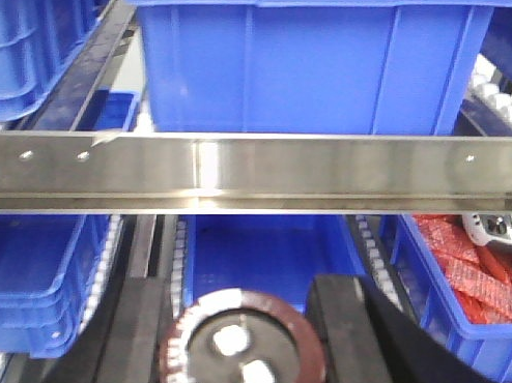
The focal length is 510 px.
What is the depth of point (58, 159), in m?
0.532
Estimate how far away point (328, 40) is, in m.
0.493
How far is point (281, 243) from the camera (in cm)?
112.2
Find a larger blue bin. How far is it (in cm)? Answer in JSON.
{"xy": [0, 15], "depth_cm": 52.4}
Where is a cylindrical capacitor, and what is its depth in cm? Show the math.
Location: (244, 362)
Edges: (160, 364), (324, 364)
Apparent size = 324 - 160 = 164 px
Real size ≈ 2.8 cm
Depth = focal length * real size / apparent size = 510 * 2.8 / 164 = 8.7 cm
